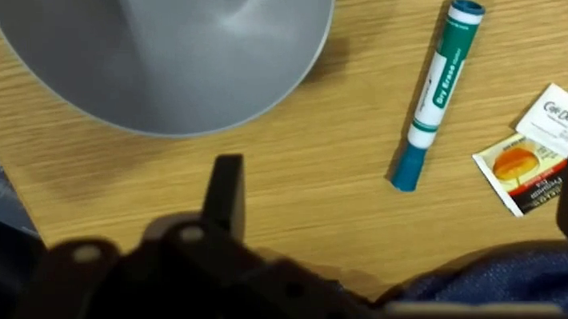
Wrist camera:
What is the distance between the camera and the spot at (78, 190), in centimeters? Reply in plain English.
The camera is separated from the spot at (78, 190) by 41.9 cm.

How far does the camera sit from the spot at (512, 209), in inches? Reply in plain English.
The distance between the lens and the spot at (512, 209) is 16.6 in.

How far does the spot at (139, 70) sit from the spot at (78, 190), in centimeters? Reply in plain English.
The vector from the spot at (78, 190) to the spot at (139, 70) has a length of 12.5 cm.

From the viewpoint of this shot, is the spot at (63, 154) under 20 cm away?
No

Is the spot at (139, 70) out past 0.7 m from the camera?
No

